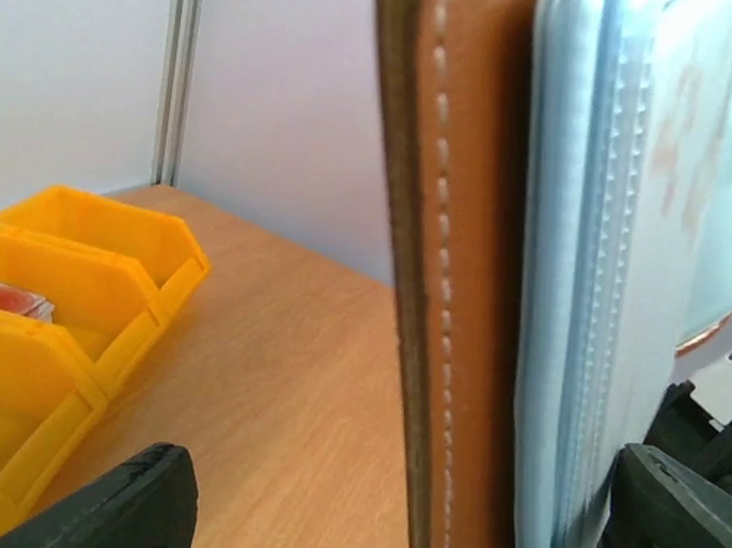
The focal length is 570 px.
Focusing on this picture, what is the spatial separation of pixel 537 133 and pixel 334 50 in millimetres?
758

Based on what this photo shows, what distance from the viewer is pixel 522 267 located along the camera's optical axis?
0.063m

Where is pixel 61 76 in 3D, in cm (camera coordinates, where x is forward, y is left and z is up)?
(70.5, 36.5, 23.8)

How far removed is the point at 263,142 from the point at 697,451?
67.6 centimetres

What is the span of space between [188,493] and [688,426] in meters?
0.414

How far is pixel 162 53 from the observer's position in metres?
0.832

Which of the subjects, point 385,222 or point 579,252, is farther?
point 385,222

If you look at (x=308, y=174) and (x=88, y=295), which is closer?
(x=88, y=295)

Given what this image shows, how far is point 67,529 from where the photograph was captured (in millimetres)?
67

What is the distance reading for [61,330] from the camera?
1.386 feet

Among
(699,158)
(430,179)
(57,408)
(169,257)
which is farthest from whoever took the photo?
(169,257)

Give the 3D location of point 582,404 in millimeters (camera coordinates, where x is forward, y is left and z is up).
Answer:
(72, -28, -17)

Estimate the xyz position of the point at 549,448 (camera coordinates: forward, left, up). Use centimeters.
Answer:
(7.1, -2.3, -2.2)

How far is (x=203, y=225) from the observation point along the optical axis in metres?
0.810

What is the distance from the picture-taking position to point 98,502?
0.240 feet

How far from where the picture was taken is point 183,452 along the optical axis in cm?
9.5

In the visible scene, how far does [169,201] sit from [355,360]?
1.353ft

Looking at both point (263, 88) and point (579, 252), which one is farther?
point (263, 88)

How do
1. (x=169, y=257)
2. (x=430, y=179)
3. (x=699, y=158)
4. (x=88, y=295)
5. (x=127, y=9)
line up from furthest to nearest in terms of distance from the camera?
1. (x=127, y=9)
2. (x=169, y=257)
3. (x=88, y=295)
4. (x=699, y=158)
5. (x=430, y=179)

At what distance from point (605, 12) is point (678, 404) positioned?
0.441 metres

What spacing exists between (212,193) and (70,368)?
0.529 m

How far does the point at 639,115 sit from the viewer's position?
60 mm

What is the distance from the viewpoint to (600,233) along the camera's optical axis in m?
0.061
